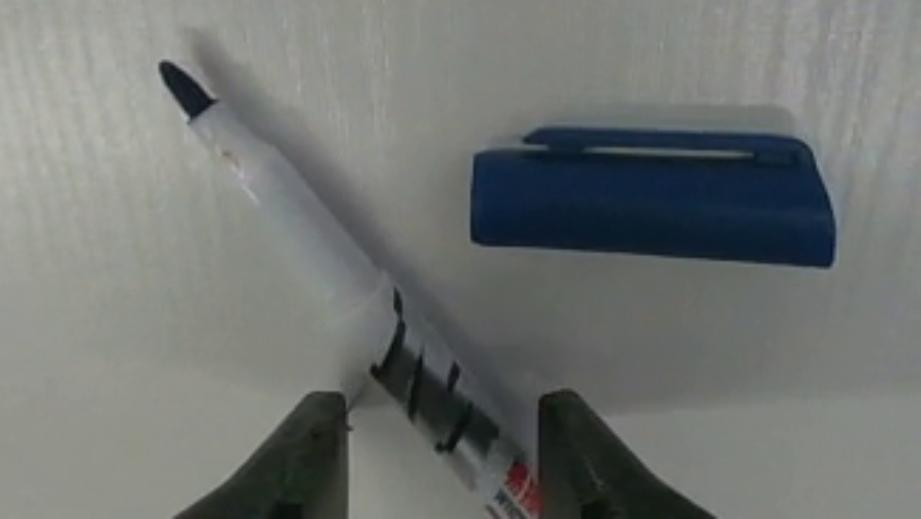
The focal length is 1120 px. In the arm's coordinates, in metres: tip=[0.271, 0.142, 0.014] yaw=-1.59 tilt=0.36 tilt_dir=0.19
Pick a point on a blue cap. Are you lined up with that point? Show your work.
Blue cap: at (661, 194)
Spot straight below the gripper: (440, 413)
Gap right in the image ~ 0.025 m
Gap up in the image ~ 0.036 m
Image right, in the arm's axes = (cos(yaw), sin(yaw)) = (cos(-1.59), sin(-1.59)) = (-0.019, -1.000)
Image up, in the arm's axes = (-sin(yaw), cos(yaw)) = (1.000, -0.019)
Move = gap right * image right + gap up * image up = 0.025 * (-0.019, -1.000) + 0.036 * (1.000, -0.019) = (0.036, -0.026) m
New position = tip + move = (0.271, 0.142) + (0.036, -0.026) = (0.307, 0.116) m
Distance to move = sqrt(0.036**2 + (-0.026)**2) = 0.044 m
Lined up (within 0.02 m)? 0.044 >= 0.02, so no
